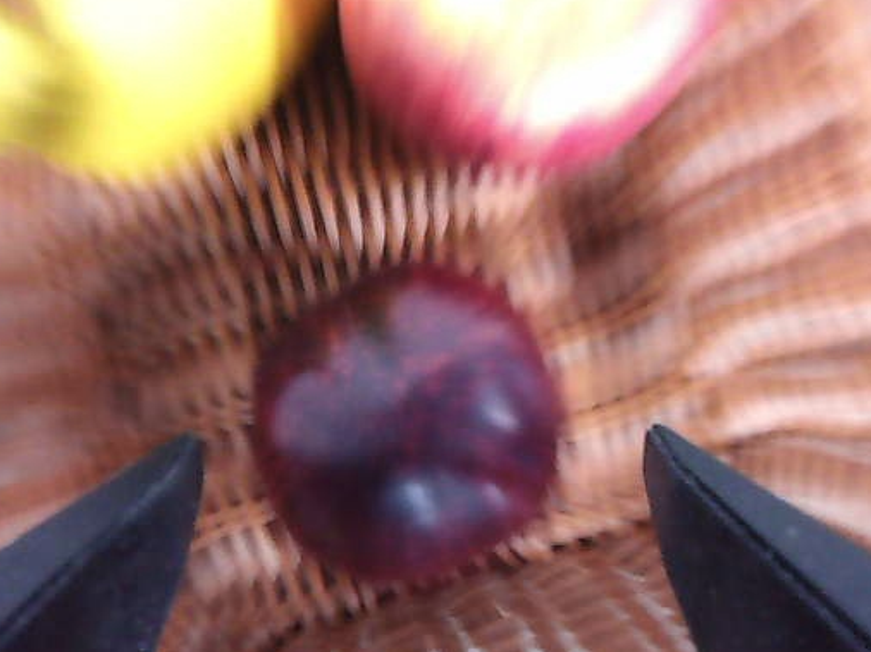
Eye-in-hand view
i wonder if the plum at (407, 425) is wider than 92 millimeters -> no
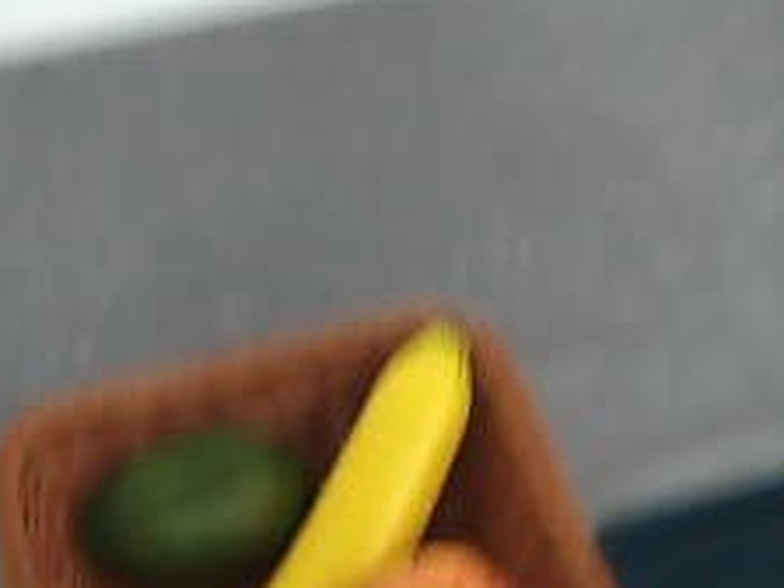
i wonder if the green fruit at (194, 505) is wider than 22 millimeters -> yes
